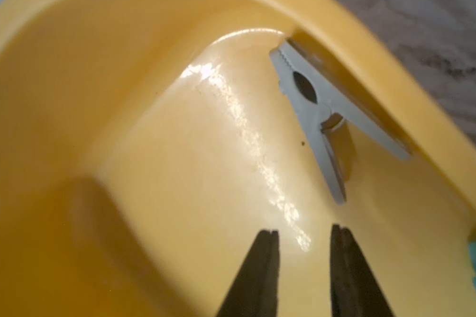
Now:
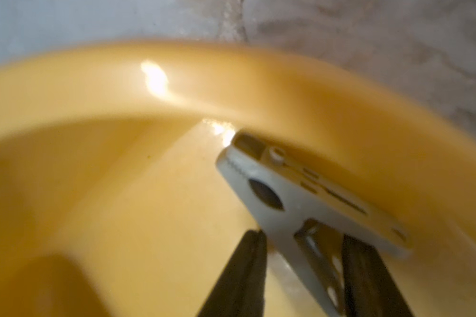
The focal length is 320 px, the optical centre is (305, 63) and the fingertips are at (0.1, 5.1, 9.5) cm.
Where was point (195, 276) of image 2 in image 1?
[197, 192]
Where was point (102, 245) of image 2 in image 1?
[121, 169]
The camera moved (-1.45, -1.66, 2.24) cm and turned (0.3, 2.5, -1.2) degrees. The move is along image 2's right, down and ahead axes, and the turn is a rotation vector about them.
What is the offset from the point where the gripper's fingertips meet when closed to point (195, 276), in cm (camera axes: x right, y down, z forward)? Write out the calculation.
Same point in image 1: (197, 192)
Lens distortion: small
Without the rotation = (197, 192) rotated by (-0.3, -2.5, 1.2) degrees = (178, 194)
Disparity in y = 194 − 276 = -82 px
Pixels from centre = 194 − 63 = 131 px
Depth = (focal length × move down − pixels from centre × move ahead) / disparity = (320 × (-1.66) − 131 × 2.24) / (-82) = (-531.2 − 293.44) / (-82) = -824.64 / (-82) = 10.1 cm
Right of the camera ≈ -3.4 cm
Down from the camera ≈ 6.3 cm
Offset = (right, down, depth) − fingertips = (-3.4, 6.3, 10.1) − (0.1, 5.1, 9.5) = (-3.5, 1.2, 0.6) cm
Is that point where the fingertips would close? maybe
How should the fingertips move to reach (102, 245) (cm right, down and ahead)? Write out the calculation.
Same point in image 1: (121, 169)
Lens distortion: small
Without the rotation = (121, 169) rotated by (-0.3, -2.5, 1.2) degrees = (99, 170)
Disparity in y = 170 − 245 = -75 px
Pixels from centre = 170 − 63 = 107 px
Depth = (focal length × move down − pixels from centre × move ahead) / disparity = (320 × (-1.66) − 107 × 2.24) / (-75) = (-531.2 − 239.68) / (-75) = -770.88 / (-75) = 10.3 cm
Right of the camera ≈ -6.5 cm
Down from the camera ≈ 5.5 cm
Offset = (right, down, depth) − fingertips = (-6.5, 5.5, 10.3) − (0.1, 5.1, 9.5) = (-6.6, 0.4, 0.8) cm
Is that point where the fingertips would close? no
